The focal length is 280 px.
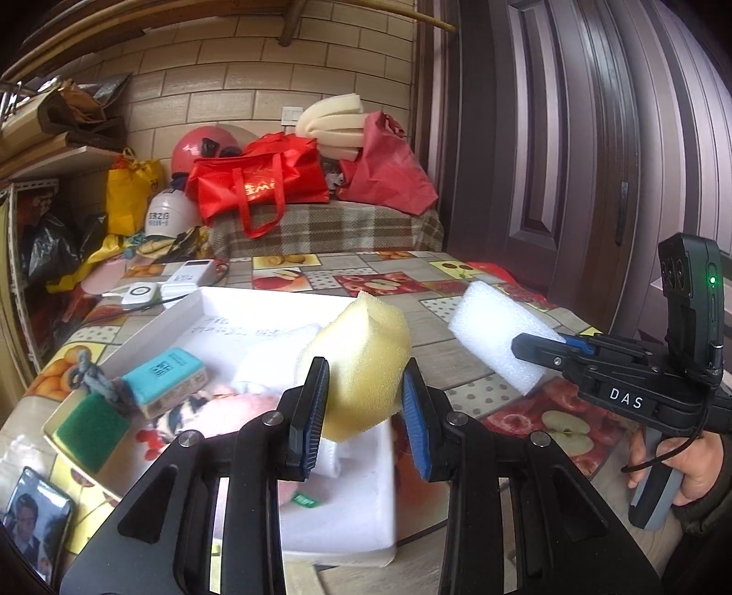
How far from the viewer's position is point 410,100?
1034mm

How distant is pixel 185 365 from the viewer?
0.683ft

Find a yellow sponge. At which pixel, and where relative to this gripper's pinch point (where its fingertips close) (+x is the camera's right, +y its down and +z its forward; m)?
(361,362), offset (0.000, -0.011, -0.029)

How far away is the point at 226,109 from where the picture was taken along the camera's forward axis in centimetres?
82.2

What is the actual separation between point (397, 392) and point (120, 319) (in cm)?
43.2

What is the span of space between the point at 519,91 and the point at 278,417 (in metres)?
1.155

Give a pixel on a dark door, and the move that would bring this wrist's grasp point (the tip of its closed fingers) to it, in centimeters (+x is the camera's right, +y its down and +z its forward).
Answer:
(571, 136), offset (62.2, -51.8, 42.7)

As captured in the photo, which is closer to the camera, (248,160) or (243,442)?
(243,442)

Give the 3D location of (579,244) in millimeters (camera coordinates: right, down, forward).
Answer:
(614, -155, 610)

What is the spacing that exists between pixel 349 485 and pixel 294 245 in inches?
28.51

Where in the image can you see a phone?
(32,521)

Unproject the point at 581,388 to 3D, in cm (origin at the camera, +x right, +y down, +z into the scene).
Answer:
(12.0, 4.9, 11.4)

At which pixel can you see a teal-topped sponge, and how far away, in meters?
(166, 380), 0.187 meters

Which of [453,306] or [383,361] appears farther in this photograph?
[453,306]

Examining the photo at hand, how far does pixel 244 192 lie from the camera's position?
671 mm

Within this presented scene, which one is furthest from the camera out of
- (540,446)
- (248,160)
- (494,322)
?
(248,160)

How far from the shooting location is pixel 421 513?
0.461 ft

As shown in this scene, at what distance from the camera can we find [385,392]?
103 mm

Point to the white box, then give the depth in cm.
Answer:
(184, 311), 31.4 cm

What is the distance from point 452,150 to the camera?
0.858 m

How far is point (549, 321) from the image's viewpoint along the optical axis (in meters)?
0.419

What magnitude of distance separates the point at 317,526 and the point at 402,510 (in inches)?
2.17
